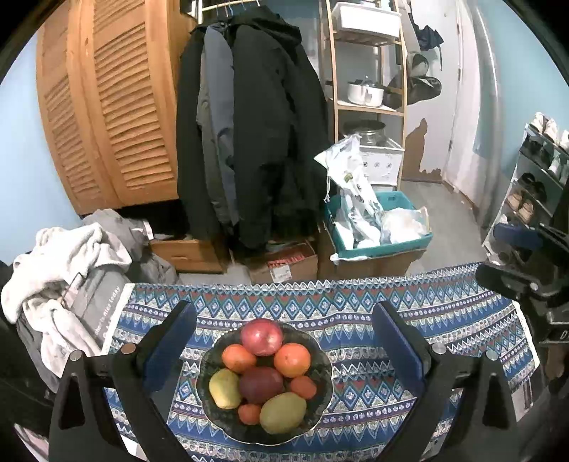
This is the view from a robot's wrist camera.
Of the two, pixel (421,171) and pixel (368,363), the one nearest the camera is pixel (368,363).
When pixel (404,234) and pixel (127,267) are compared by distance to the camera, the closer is pixel (127,267).
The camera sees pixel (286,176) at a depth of 67.9 centimeters.
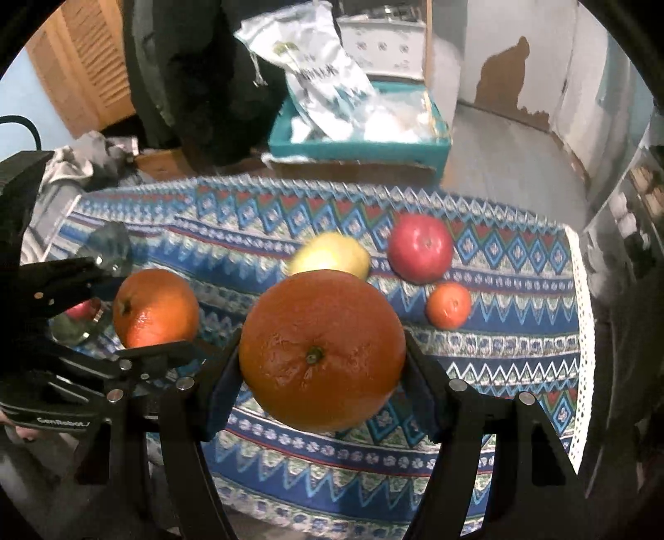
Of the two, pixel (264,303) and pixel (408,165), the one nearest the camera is pixel (264,303).
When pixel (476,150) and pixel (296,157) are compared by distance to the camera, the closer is pixel (296,157).
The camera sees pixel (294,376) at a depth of 7.5 centimeters.
